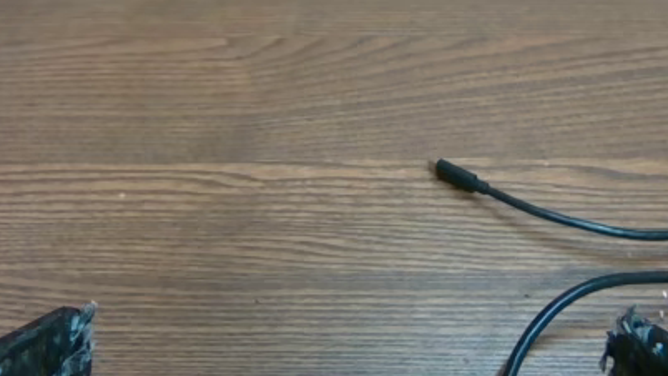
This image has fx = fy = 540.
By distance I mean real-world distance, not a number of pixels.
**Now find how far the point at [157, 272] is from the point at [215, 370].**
0.060 m

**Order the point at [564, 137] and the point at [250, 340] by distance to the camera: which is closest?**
The point at [250, 340]

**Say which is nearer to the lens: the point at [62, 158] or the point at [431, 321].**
The point at [431, 321]

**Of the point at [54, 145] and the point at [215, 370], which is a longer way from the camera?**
The point at [54, 145]

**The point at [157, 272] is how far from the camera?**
0.266 m

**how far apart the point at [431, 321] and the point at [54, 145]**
0.239 m

